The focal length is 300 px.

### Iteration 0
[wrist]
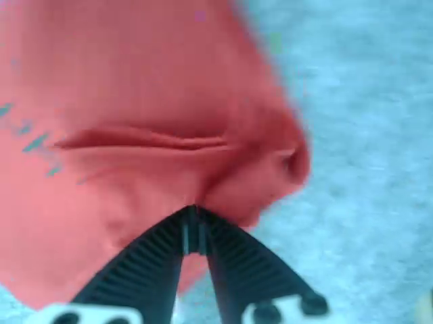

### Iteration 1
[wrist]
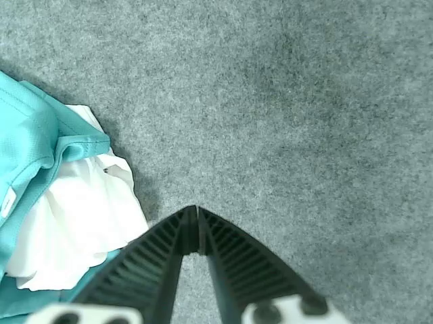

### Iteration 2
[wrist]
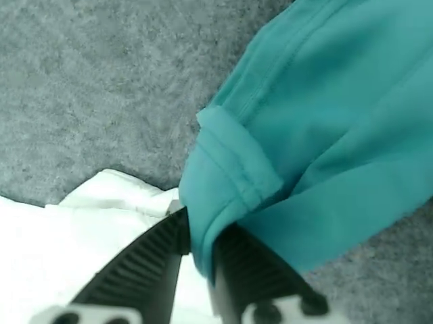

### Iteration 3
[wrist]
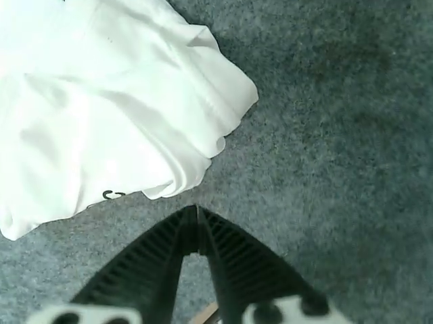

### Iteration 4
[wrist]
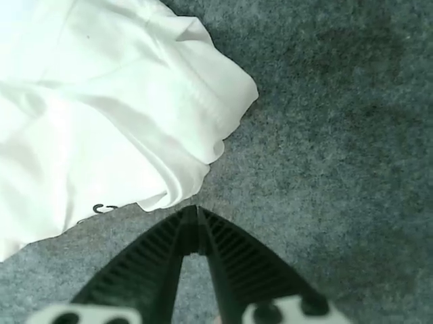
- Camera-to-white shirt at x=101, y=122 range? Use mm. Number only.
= 153
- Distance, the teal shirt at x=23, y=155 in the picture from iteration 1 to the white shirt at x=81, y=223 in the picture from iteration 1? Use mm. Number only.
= 58
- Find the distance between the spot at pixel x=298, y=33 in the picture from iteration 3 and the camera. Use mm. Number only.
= 196
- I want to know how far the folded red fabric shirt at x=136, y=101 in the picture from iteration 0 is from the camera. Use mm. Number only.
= 133
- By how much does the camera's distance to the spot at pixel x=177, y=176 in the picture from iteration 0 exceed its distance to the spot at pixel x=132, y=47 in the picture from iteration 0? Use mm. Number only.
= 22
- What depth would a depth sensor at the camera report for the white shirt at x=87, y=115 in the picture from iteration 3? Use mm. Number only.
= 174
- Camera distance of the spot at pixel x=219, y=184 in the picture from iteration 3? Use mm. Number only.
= 224
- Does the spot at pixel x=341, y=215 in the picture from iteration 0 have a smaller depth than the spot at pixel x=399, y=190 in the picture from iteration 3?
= Yes.
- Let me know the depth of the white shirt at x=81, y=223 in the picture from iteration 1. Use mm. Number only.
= 211
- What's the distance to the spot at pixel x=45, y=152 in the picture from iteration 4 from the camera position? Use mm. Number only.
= 164
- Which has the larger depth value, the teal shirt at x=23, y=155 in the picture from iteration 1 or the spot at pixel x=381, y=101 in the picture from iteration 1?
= spot at pixel x=381, y=101 in the picture from iteration 1
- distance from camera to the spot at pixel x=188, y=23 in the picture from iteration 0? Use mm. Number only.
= 121
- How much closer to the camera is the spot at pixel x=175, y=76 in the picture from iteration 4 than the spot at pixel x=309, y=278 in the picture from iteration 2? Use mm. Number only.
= 38
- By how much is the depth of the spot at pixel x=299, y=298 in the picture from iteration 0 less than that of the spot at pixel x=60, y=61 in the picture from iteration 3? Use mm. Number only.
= 96
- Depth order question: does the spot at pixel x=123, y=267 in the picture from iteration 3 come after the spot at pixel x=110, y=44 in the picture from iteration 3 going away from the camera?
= No.
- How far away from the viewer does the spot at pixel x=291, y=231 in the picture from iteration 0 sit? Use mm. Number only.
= 171
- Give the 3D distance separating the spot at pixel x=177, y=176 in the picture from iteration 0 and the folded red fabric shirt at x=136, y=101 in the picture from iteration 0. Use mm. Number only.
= 39
